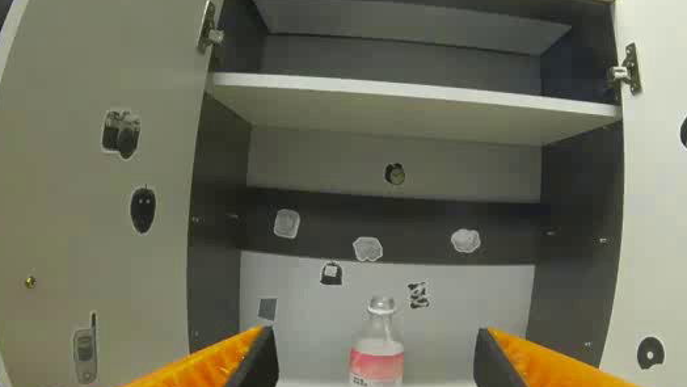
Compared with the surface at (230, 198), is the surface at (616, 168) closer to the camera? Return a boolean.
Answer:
True
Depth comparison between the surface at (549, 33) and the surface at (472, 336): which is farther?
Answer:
The surface at (472, 336)
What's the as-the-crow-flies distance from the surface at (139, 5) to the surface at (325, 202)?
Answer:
44.0cm
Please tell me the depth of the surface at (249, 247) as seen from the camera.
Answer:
64.4cm
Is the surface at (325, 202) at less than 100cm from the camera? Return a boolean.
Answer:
True
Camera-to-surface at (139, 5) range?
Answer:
24.5cm
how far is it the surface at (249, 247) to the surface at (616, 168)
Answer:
53.0cm
